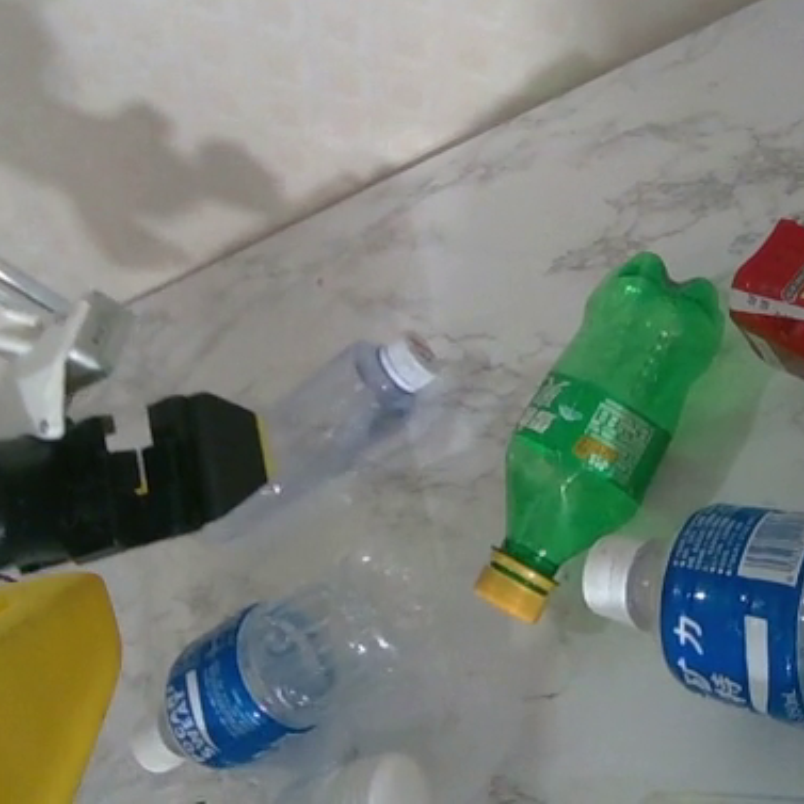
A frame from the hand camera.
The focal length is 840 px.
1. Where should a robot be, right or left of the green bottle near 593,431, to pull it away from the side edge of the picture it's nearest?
left
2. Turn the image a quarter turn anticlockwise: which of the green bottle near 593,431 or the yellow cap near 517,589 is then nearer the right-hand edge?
the yellow cap
